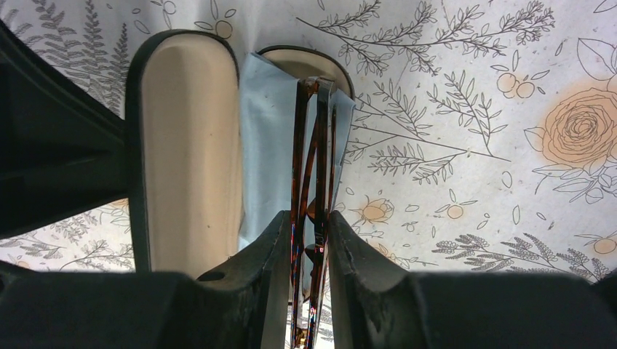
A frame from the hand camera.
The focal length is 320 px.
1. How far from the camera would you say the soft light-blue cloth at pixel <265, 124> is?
roughly 0.170 m
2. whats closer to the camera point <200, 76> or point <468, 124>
point <200, 76>
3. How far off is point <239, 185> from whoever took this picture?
roughly 0.193 m
